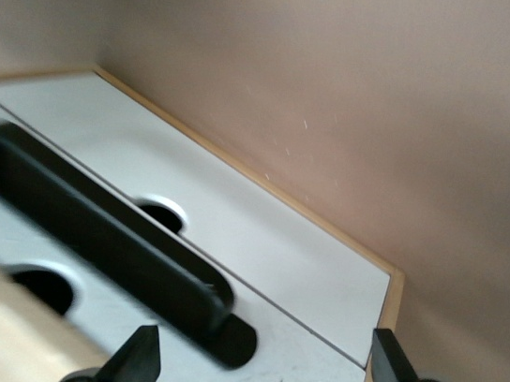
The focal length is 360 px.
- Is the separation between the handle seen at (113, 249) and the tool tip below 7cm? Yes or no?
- No.
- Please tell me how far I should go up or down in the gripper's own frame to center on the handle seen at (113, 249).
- Up by 2.8cm.
